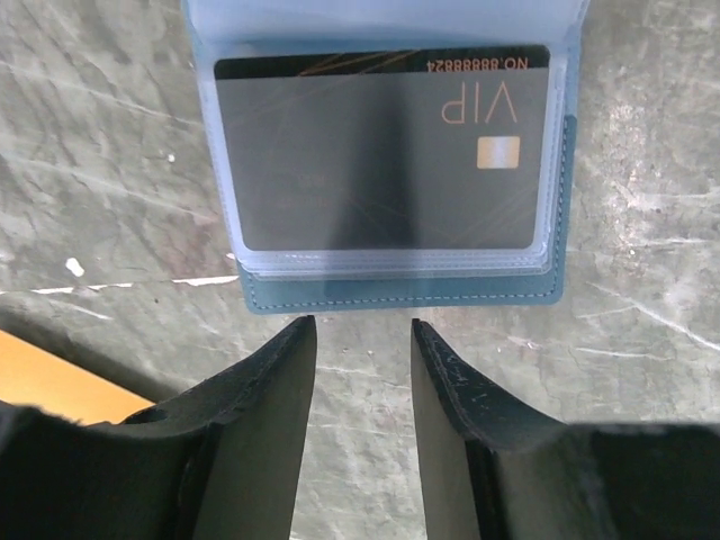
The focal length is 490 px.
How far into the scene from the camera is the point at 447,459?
7.1cm

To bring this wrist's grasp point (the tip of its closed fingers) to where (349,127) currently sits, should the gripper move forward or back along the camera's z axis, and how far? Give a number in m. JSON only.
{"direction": "back", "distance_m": 0.020}

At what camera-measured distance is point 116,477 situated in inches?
1.80

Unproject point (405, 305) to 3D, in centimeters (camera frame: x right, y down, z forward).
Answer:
(1.5, 1.1, 15.4)

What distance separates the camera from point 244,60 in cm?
12.5

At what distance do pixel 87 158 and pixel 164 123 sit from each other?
31 mm

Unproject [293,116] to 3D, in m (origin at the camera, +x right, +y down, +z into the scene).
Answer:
(-0.018, -0.041, 0.130)

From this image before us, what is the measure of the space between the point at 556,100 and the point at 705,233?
0.217 feet

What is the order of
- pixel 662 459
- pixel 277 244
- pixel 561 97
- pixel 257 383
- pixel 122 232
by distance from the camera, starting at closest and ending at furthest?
pixel 662 459, pixel 257 383, pixel 561 97, pixel 277 244, pixel 122 232

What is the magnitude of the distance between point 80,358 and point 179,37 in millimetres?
132

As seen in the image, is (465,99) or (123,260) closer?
(465,99)

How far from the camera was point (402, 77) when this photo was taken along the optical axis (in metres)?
0.122

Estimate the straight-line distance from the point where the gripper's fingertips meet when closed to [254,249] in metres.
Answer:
0.041

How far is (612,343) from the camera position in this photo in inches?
6.32

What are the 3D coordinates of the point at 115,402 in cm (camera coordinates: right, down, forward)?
(-9.6, 5.2, 19.4)

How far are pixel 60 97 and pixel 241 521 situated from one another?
142mm

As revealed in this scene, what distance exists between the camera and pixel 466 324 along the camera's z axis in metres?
0.165

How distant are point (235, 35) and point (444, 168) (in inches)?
2.48

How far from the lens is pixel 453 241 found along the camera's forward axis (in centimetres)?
13.9

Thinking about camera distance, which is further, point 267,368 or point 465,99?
point 465,99

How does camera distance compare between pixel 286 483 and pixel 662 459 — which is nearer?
pixel 662 459

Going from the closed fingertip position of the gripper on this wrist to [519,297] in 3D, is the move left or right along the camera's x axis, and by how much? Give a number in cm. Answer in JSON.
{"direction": "right", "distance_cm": 4.9}

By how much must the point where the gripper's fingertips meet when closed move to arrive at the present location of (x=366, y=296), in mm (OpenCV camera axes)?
(1, -10, 4)

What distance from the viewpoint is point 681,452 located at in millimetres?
31

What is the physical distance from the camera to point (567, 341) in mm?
163

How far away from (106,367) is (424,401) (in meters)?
0.150

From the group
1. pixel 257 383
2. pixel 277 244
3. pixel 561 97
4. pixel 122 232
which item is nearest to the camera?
pixel 257 383
